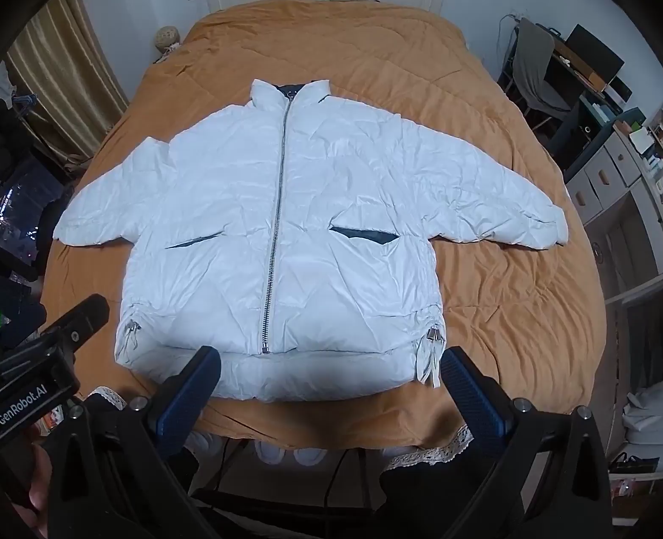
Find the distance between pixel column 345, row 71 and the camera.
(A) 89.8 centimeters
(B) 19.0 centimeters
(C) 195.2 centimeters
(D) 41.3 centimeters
A
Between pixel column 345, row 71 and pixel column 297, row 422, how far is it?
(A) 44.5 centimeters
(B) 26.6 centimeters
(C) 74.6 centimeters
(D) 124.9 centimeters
D
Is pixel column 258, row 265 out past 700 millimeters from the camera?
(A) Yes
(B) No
B
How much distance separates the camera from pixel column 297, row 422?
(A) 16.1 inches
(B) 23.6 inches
A
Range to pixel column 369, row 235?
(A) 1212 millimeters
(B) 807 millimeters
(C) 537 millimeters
C
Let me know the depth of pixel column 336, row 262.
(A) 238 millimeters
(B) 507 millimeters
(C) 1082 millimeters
B
